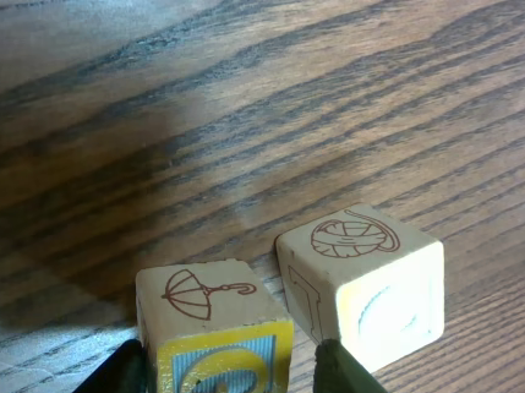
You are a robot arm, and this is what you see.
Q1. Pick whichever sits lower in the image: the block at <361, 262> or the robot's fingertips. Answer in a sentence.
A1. In the image, the robot's fingertips appear lower than the block at <361, 262>.

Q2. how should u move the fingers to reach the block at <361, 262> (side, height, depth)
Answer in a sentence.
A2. To bring the fingertips to the block at <361, 262>, the gripper must move 32 mm to the right, 24 mm up and 7 mm forward.

